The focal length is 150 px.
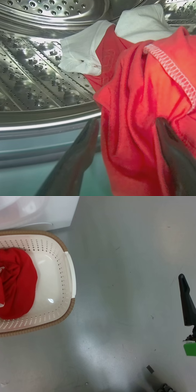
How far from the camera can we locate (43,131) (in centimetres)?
12.7

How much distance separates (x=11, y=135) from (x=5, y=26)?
27.1cm

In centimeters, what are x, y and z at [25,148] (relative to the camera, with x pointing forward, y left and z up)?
(12.0, 5.3, -3.8)

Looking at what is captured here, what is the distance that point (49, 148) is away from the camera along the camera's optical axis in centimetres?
11.9

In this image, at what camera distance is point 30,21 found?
319mm

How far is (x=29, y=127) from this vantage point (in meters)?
0.128

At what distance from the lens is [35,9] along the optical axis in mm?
312

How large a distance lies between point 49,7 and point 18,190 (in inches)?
12.25

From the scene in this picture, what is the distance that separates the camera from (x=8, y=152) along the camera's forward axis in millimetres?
119

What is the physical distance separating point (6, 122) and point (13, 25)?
0.257 m

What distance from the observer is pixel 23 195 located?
10.2 cm

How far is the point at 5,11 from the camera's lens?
31.1cm

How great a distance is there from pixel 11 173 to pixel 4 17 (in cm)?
30.6

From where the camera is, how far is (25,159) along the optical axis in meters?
0.117

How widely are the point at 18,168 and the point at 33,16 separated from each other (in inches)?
11.69

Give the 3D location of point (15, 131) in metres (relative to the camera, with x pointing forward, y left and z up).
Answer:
(0.127, 0.062, -0.026)

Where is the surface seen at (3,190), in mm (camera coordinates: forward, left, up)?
(104, 61, -60)
